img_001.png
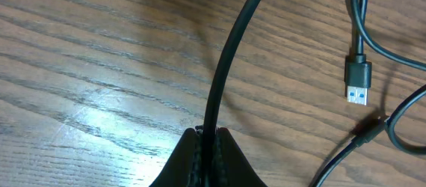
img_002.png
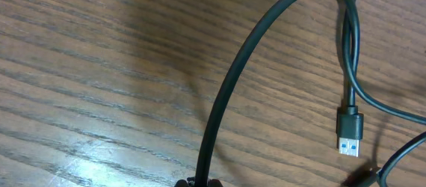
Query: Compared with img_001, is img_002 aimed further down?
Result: No
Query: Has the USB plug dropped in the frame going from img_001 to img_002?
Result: Yes
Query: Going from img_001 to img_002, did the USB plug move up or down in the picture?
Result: Down
